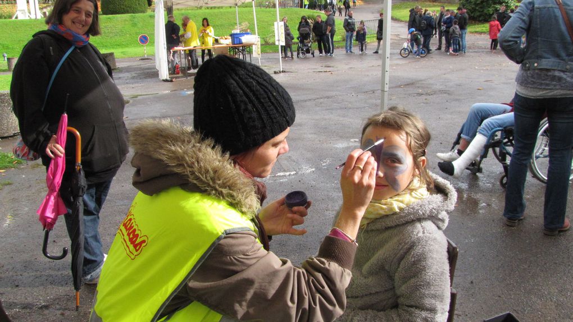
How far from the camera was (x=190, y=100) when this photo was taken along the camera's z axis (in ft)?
35.8

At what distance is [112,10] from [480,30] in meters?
25.6

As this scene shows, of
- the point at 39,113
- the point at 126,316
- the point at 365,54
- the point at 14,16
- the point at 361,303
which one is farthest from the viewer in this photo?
the point at 14,16

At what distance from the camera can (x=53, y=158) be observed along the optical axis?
9.33ft

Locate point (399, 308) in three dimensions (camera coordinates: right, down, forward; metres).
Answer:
(0.44, 0.58, 1.80)

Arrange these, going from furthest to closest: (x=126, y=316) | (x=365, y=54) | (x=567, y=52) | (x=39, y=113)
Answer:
(x=365, y=54), (x=567, y=52), (x=39, y=113), (x=126, y=316)

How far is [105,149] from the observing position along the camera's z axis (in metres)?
3.17

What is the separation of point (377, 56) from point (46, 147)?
18.2 m

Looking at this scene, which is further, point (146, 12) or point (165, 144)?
point (146, 12)

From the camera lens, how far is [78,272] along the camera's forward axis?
9.82 ft

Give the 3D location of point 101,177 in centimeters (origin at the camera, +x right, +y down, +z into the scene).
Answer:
(-129, 12, 321)

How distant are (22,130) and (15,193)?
9.77ft

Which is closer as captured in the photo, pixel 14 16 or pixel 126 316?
pixel 126 316

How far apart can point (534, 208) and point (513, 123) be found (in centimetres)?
91

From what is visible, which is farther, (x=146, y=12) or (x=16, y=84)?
(x=146, y=12)

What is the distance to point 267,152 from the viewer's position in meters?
1.58

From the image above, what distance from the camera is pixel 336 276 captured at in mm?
1401

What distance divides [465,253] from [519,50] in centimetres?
171

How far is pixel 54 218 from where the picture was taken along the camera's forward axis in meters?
2.87

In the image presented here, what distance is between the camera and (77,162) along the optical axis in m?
2.95

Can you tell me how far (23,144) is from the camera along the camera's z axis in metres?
3.09

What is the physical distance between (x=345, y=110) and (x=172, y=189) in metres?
7.88

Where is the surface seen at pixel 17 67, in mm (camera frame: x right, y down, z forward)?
(-1682, -589, 2877)
